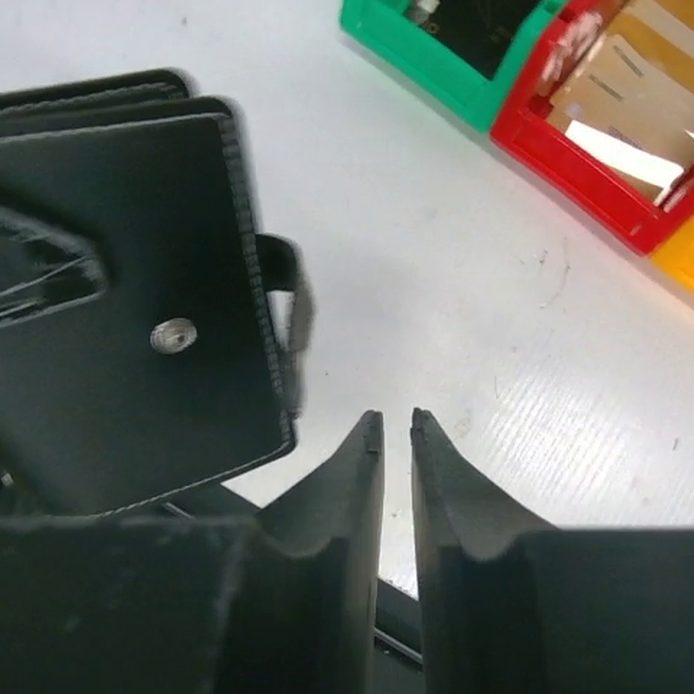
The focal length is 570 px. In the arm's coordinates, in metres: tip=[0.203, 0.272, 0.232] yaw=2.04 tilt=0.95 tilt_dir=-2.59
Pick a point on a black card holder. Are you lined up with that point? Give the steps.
Black card holder: at (116, 362)
Where the gripper would land if lowered vertically: (440, 401)
Gap right in the image ≈ -0.064 m
Gap up in the image ≈ 0.015 m
Image right, in the arm's axes = (cos(yaw), sin(yaw)) = (cos(2.04), sin(2.04)) = (-0.452, 0.892)
Image up, in the arm's axes = (-sin(yaw), cos(yaw)) = (-0.892, -0.452)
Move = gap right · image right + gap up · image up = -0.064 · (-0.452, 0.892) + 0.015 · (-0.892, -0.452) = (0.016, -0.064) m
New position = tip + move = (0.203, 0.272) + (0.016, -0.064) = (0.219, 0.208) m
Length of the move = √(0.016² + (-0.064)²) = 0.066 m
Lined up (within 0.02 m)? 0.066 ≥ 0.02, so no
